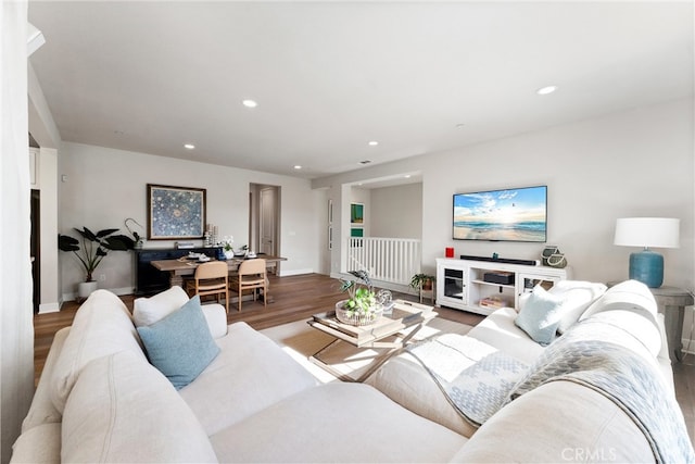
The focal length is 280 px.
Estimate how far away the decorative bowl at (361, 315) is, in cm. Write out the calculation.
Endpoints: (334, 309), (381, 316)
Actual size ~ 39.1 cm
Size in the image = sqrt((381 - 334)**2 + (316 - 309)**2) = 48 px
Depth = focal length * actual size / size in the image = 280 * 39.1 / 48 = 228.1 cm
